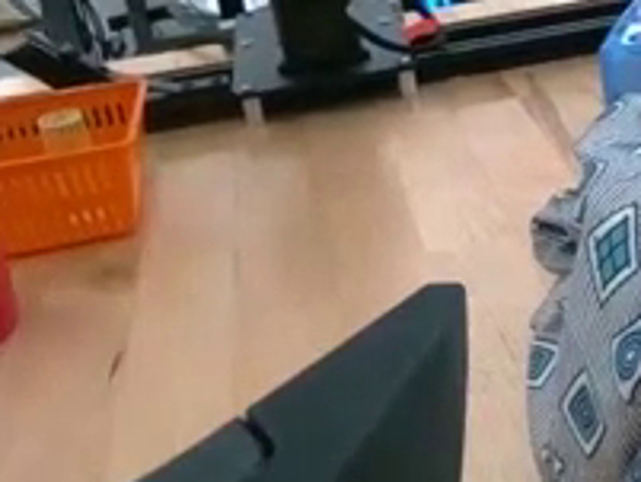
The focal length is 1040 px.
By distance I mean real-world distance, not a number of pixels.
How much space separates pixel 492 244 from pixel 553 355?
0.231 m

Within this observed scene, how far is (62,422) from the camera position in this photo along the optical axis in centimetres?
46.2

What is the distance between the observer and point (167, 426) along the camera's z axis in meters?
0.443

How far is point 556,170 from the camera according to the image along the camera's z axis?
0.583m

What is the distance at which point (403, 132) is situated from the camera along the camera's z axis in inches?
26.46

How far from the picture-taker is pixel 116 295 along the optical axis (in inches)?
21.75

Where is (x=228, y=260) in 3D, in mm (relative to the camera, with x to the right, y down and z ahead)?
(-44, 9, 560)

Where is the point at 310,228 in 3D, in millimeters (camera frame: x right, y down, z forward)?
(-2, -8, 576)

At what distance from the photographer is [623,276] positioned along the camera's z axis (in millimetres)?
248

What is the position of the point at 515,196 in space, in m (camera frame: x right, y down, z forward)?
(0.107, -0.024, 0.564)

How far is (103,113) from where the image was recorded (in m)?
0.645

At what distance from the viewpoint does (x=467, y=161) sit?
615 mm

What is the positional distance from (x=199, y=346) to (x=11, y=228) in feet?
0.515

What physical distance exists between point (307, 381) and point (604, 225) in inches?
7.45

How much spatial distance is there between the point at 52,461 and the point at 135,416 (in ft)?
0.110

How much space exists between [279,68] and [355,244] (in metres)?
0.240

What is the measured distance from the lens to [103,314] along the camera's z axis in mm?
535
